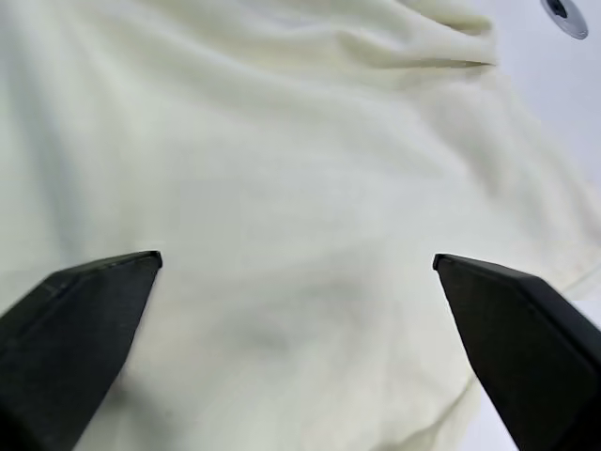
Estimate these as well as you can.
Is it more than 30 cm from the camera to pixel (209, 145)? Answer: No.
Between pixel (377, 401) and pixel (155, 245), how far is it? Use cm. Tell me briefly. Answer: Best guess: 10.7 cm.
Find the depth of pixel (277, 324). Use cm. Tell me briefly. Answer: Around 11.3 cm.
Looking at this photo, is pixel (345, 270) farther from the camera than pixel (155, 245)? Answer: Yes.
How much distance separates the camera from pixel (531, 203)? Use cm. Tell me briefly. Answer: 18.1 cm or so.
